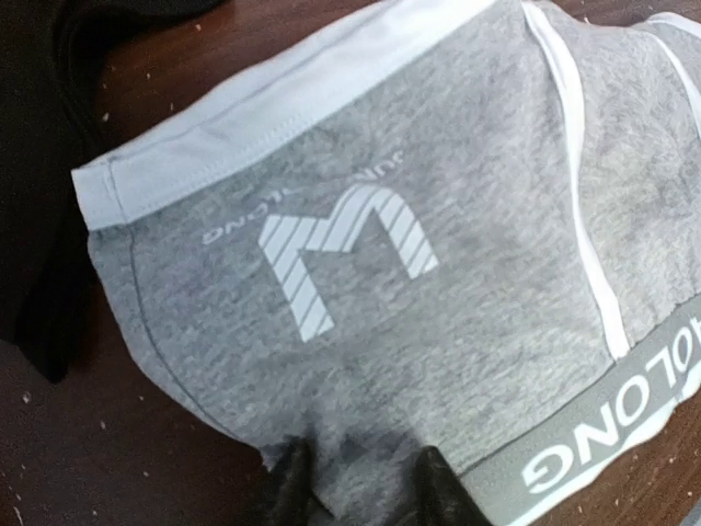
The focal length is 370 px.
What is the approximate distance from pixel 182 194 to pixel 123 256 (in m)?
0.026

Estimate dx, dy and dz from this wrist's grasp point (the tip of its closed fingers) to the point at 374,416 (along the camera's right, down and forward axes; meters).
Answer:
(0.003, -0.013, 0.003)

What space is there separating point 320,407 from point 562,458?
0.272 ft

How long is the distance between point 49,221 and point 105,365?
0.047 meters

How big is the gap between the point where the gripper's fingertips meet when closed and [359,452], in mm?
3

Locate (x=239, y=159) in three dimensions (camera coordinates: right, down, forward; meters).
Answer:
(-0.036, -0.034, 0.101)

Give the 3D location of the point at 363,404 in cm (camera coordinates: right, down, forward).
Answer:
(0.1, 3.6, 9.7)

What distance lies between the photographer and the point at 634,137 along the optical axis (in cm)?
12.2

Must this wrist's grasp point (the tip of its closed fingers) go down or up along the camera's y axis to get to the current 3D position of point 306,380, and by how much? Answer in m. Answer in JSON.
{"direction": "up", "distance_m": 0.023}

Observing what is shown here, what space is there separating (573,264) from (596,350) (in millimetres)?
31

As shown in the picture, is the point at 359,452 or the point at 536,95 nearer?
the point at 359,452

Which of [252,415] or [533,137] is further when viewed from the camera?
[533,137]

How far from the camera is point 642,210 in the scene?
4.62 inches

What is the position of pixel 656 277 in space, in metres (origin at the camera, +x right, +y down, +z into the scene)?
(0.117, 0.002, 0.113)

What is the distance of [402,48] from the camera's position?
0.369 feet

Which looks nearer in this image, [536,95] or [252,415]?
[252,415]

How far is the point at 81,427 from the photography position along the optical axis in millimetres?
87

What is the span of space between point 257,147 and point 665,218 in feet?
0.524

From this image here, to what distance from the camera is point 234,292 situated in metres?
0.096

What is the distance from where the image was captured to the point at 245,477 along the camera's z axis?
9.3cm

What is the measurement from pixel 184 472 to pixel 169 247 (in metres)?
0.067

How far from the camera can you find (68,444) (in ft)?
0.281

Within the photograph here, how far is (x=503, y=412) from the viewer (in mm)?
100

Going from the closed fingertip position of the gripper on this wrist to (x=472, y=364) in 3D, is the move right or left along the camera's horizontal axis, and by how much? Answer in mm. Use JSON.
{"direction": "right", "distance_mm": 31}

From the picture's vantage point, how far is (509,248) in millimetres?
108
